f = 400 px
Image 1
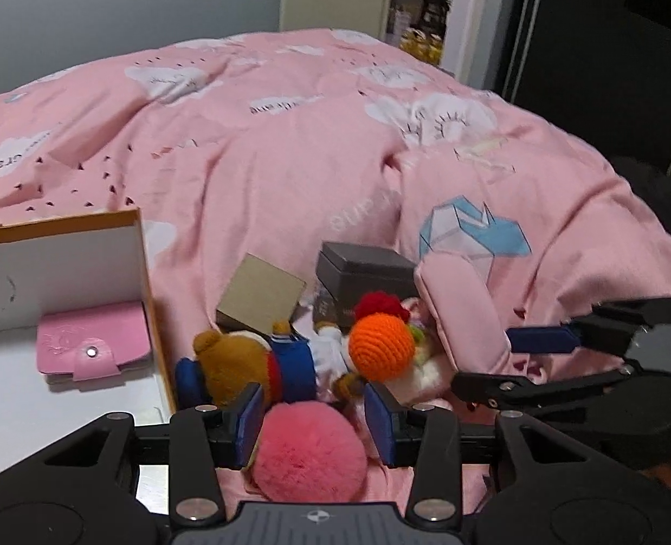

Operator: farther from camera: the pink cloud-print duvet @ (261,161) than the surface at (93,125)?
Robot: no
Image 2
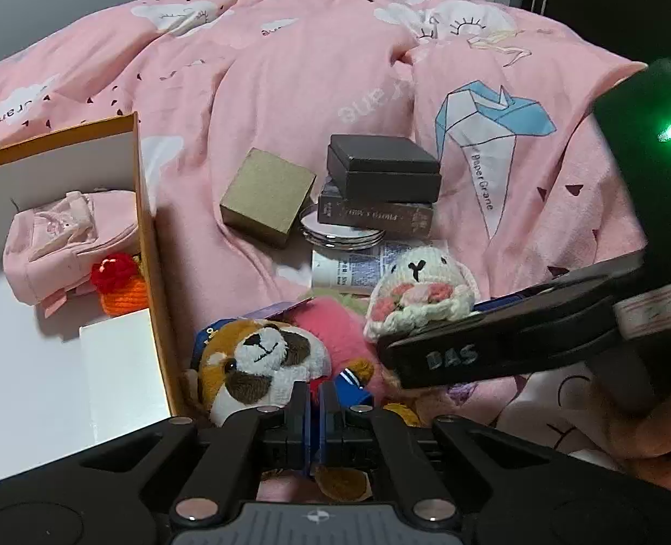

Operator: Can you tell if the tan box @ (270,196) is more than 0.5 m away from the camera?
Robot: no
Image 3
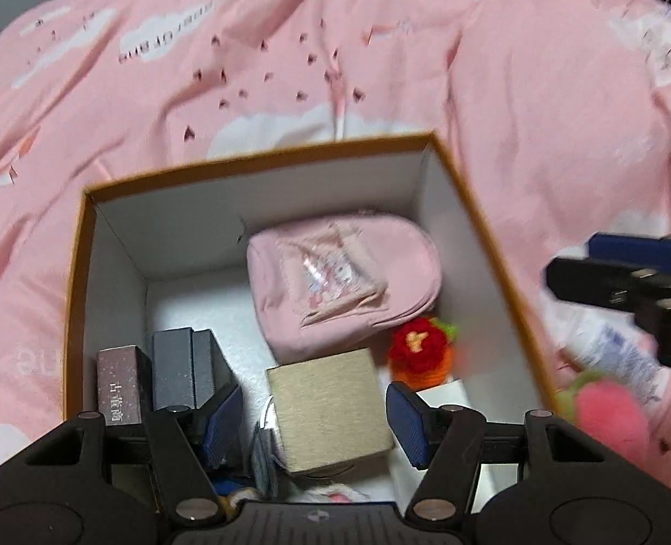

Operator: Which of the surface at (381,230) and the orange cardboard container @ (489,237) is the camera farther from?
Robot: surface at (381,230)
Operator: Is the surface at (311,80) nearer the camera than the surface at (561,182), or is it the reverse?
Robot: surface at (561,182)
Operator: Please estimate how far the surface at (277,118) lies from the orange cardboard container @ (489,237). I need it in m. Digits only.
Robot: 0.226
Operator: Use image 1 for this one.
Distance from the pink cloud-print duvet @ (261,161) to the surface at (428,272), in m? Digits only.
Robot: 0.272
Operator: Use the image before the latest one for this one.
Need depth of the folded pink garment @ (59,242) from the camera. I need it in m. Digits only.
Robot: 0.241
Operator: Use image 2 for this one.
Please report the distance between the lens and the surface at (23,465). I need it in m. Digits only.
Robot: 0.185
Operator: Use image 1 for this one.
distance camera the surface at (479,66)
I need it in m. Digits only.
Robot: 1.946
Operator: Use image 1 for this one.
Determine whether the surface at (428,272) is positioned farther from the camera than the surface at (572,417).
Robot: yes
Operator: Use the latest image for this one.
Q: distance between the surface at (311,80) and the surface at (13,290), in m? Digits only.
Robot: 0.330
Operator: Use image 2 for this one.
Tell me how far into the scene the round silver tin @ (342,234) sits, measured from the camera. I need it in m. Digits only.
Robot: 0.307
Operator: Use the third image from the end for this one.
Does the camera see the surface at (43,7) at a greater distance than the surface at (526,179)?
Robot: yes
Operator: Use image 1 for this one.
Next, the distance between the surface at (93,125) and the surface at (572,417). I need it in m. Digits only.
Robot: 0.702
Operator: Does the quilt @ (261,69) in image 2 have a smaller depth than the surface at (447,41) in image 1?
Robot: yes
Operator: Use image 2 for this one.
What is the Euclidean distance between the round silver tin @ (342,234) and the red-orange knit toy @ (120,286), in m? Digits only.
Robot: 0.167
